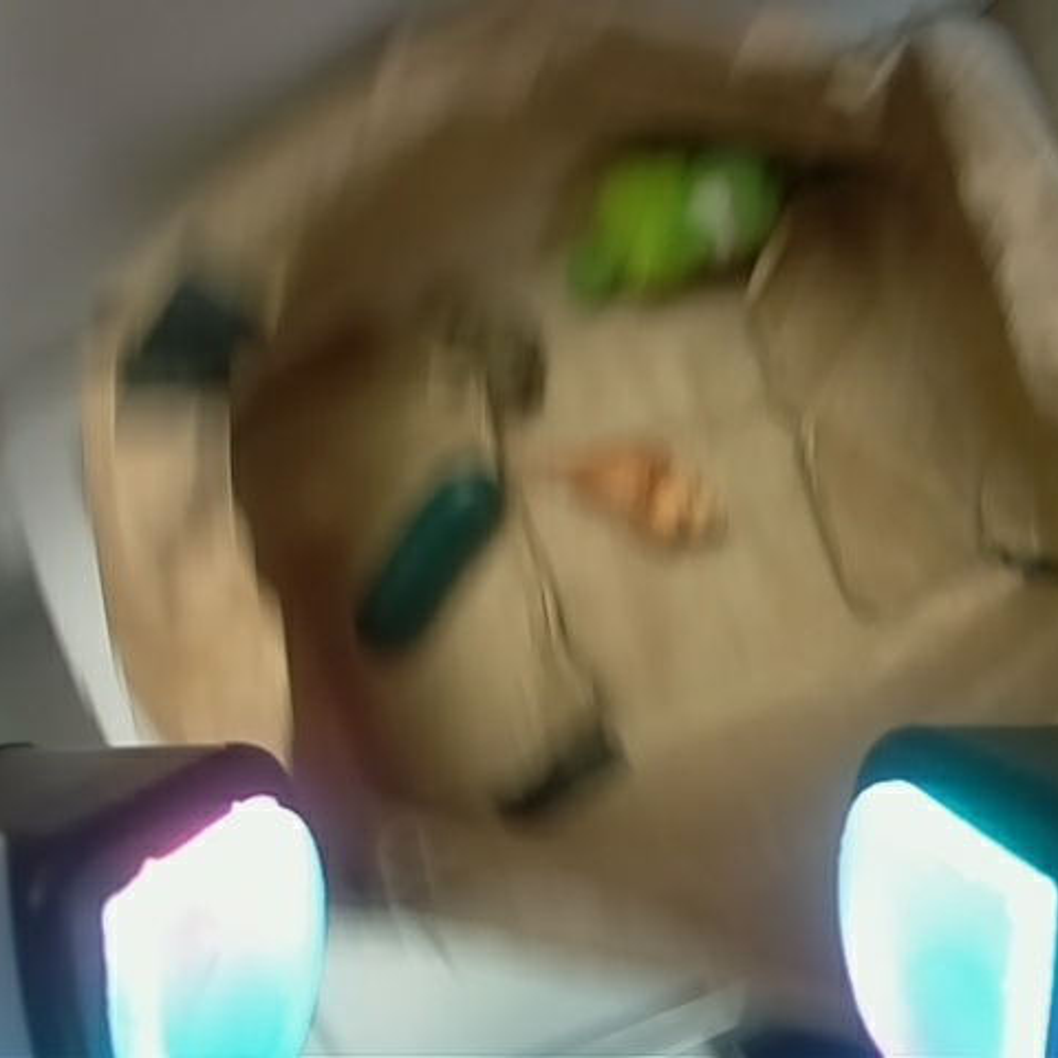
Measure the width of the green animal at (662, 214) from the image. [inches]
1.7in
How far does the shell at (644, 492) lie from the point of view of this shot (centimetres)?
23.5cm
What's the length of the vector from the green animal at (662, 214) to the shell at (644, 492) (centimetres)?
8.7cm
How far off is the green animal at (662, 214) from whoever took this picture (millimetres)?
225mm
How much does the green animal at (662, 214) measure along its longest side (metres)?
0.063m
